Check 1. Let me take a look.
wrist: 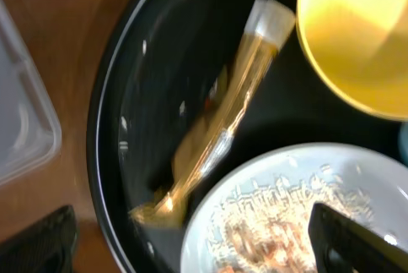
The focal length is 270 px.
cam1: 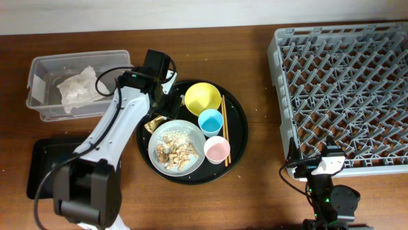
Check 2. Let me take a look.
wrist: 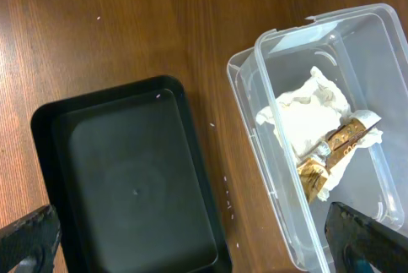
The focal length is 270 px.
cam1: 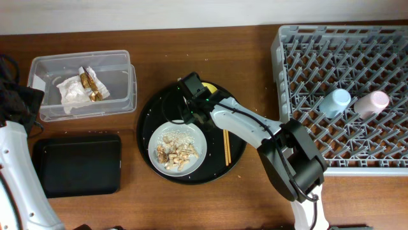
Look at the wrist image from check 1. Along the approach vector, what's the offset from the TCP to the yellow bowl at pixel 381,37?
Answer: 0.108 meters
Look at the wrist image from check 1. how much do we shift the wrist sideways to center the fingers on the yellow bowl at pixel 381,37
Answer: 0.118 meters to the right
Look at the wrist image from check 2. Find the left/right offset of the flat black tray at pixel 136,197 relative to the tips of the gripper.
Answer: 0.080 meters to the left
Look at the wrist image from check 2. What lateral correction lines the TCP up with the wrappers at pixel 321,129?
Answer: 0.172 meters to the right
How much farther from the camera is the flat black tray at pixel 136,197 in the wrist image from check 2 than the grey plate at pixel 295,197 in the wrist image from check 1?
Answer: 0.170 meters
